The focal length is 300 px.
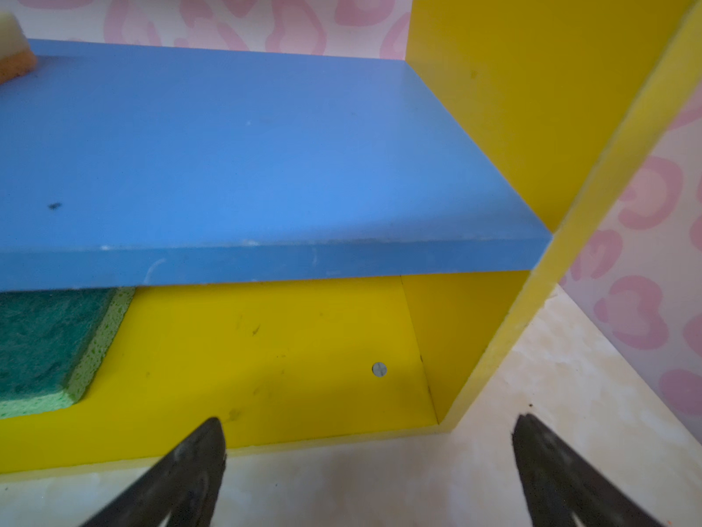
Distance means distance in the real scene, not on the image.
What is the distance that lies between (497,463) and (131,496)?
0.18 m

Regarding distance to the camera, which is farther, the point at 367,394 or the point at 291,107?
the point at 367,394

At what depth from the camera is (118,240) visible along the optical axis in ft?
0.24

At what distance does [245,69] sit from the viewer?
0.18 metres

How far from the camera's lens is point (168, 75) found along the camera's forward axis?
6.36 inches

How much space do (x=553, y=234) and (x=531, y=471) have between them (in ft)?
0.21

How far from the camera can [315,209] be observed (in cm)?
8.3

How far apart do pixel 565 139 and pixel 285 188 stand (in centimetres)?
7.8

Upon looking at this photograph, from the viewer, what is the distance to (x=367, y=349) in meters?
0.20

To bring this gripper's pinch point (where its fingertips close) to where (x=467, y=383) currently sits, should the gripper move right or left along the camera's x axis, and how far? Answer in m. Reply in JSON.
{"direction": "right", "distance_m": 0.049}

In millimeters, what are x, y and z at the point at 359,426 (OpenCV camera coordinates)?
(5, 87, 168)

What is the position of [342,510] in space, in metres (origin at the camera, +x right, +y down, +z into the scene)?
(-0.004, 0.119, 0.151)

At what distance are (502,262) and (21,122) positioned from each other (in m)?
0.17

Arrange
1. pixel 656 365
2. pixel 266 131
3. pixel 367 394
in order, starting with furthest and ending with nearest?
pixel 656 365, pixel 367 394, pixel 266 131

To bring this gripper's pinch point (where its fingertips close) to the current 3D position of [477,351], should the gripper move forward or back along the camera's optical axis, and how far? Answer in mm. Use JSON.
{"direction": "forward", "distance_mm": 27}

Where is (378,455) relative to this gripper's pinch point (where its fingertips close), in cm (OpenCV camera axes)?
(1.1, 5.3, 7.5)

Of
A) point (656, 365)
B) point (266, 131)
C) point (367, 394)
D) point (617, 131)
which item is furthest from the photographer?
point (656, 365)

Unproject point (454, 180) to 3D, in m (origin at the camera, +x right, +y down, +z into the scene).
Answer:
(0.035, -0.026, 0.097)

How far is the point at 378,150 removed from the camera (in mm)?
111

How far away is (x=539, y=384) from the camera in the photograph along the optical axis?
0.20 metres

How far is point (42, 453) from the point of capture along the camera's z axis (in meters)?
0.16

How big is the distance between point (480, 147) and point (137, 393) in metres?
0.22

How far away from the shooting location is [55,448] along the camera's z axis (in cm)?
16.2

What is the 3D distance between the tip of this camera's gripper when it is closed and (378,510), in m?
0.09

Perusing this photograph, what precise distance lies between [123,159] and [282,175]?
5.1 centimetres

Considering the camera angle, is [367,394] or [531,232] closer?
[531,232]
